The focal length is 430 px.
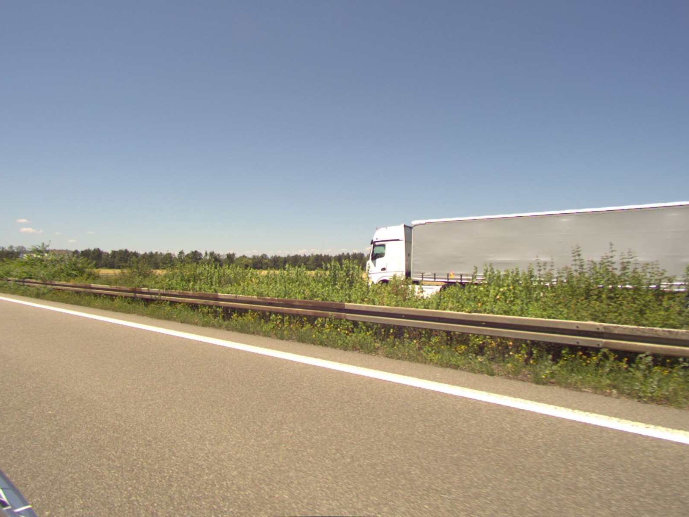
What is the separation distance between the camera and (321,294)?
852 cm

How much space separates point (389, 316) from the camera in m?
7.26

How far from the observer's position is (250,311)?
9967mm

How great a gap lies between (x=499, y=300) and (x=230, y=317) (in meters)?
7.35

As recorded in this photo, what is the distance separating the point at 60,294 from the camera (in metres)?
16.9

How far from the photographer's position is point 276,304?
903 cm

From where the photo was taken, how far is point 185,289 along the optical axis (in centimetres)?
1155

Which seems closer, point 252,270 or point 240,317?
point 240,317

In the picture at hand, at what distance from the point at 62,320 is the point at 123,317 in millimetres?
1457

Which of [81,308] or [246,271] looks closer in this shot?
[246,271]

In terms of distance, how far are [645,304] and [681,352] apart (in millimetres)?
997

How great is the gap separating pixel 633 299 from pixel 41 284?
22128 millimetres

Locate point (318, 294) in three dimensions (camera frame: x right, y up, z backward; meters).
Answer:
(-0.59, -0.80, -9.81)

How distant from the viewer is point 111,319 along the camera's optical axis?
36.5ft

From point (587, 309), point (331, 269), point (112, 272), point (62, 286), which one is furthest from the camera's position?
point (62, 286)

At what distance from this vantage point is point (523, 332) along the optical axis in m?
5.78

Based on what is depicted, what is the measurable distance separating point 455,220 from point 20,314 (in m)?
16.8

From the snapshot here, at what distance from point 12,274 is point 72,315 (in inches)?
598

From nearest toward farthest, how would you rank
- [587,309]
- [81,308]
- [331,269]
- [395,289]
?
[587,309] → [395,289] → [331,269] → [81,308]

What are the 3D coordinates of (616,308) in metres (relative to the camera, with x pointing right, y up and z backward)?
(3.43, -0.62, -5.55)

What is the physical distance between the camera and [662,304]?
571 centimetres

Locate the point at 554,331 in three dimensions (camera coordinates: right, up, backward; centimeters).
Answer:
(271, -91, -566)

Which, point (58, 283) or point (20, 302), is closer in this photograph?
point (20, 302)
